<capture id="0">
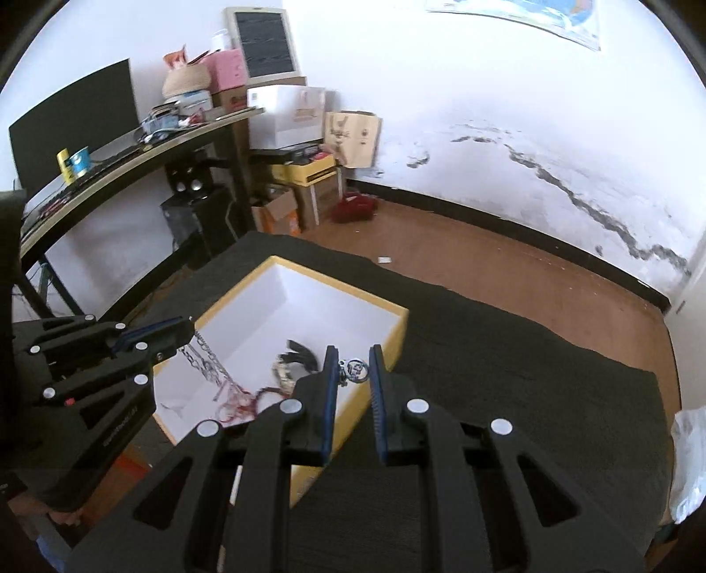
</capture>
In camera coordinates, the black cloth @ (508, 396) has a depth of 35.2 cm.
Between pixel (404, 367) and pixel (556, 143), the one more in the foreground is pixel (404, 367).
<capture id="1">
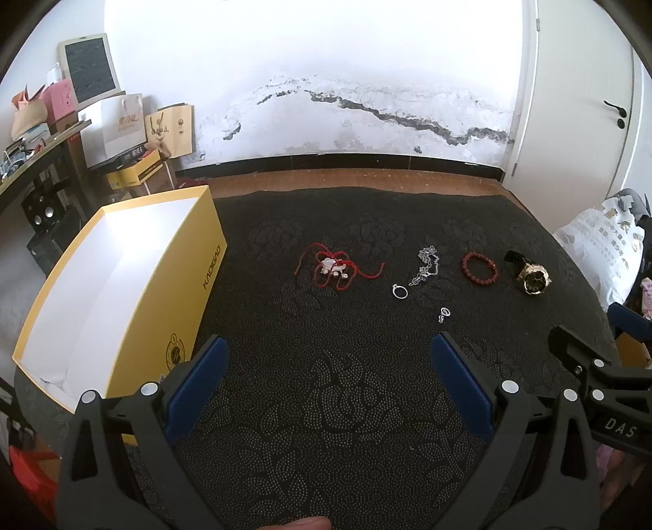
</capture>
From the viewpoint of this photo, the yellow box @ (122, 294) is 30.2 cm away.
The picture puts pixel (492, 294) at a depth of 29.8 cm.
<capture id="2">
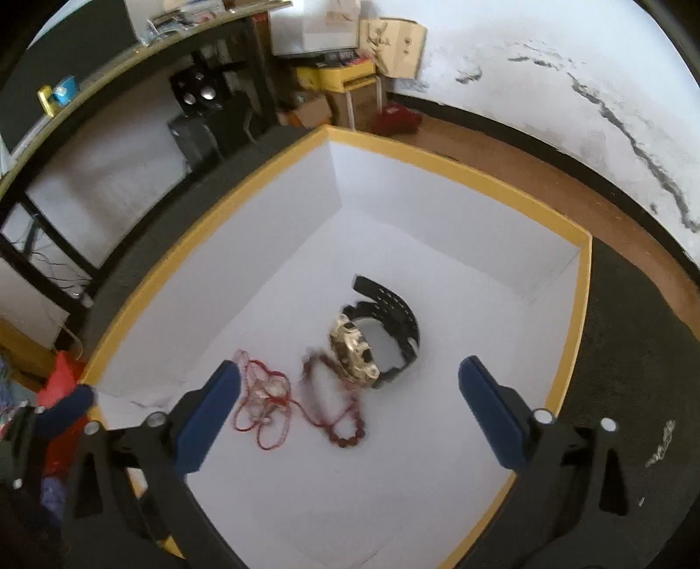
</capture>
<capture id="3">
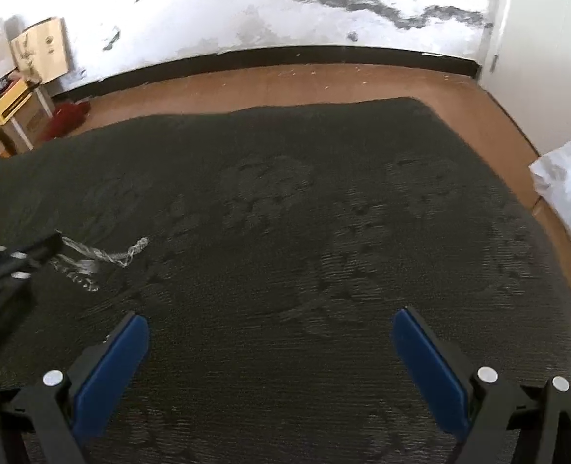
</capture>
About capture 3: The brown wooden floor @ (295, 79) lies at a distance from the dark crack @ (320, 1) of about 42.6 cm.
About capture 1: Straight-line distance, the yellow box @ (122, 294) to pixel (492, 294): 56.6 cm.
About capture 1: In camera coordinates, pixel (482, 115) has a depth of 127.1 cm.
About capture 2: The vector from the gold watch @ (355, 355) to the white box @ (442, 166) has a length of 15.3 cm.
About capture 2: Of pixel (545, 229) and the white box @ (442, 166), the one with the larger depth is the white box @ (442, 166).
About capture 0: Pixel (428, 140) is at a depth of 134.1 cm.
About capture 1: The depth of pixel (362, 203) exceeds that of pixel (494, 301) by 16.6 cm.
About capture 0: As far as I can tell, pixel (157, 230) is 113.0 cm from the camera.
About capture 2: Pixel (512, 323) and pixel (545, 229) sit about 10.0 cm from each other.
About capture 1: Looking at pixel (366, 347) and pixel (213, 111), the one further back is pixel (213, 111).
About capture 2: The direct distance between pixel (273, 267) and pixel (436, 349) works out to 17.6 cm.
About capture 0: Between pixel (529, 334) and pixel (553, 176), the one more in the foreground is pixel (529, 334).
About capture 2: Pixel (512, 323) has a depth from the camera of 21.9 cm.
